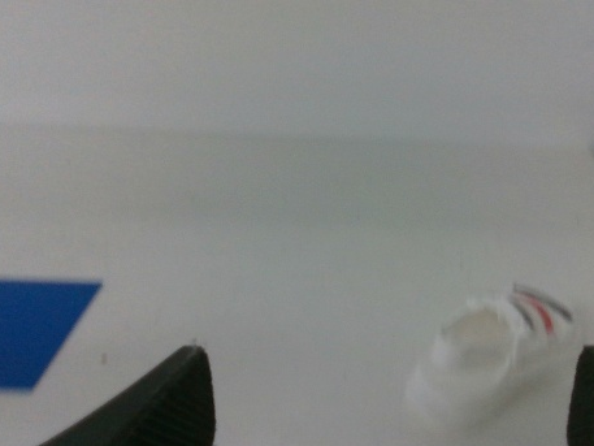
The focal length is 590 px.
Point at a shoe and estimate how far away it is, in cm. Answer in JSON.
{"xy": [494, 358], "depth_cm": 29.9}
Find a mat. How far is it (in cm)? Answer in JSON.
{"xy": [11, 330], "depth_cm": 35.7}
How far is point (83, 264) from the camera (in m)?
0.421
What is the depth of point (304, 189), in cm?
52.9
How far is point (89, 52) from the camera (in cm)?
59.4
